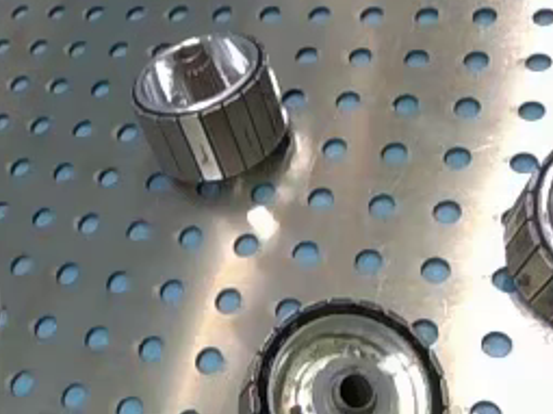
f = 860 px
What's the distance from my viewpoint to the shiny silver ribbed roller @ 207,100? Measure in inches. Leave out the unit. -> 9
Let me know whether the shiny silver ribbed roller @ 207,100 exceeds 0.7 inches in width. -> yes
